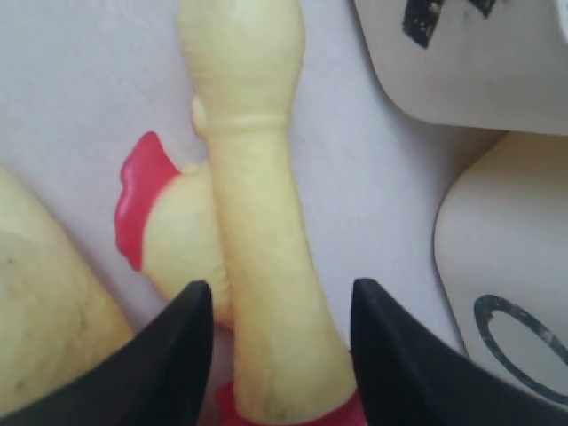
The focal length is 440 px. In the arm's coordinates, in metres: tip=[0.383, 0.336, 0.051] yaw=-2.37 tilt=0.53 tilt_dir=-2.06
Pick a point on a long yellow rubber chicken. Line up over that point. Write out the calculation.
Long yellow rubber chicken: pixel (222, 221)
Going straight down, the gripper lands at: (267, 299)
Offset right in the picture ~ -0.007 m
Offset up in the picture ~ 0.019 m
Picture right, in the arm's axes = (cos(yaw), sin(yaw)) = (cos(-2.37), sin(-2.37)) = (-0.717, -0.697)
Picture up, in the arm's axes = (-sin(yaw), cos(yaw)) = (0.697, -0.717)
Move = offset right * picture right + offset up * picture up = -0.007 * (-0.717, -0.697) + 0.019 * (0.697, -0.717) = (0.018, -0.009) m
Goal = tip + move = (0.383, 0.336) + (0.018, -0.009) = (0.401, 0.327) m
Distance to move = sqrt(0.018**2 + (-0.009)**2) = 0.02012 m
Lined up before the move (within 0.02 m)? 0.02012 >= 0.02, so no
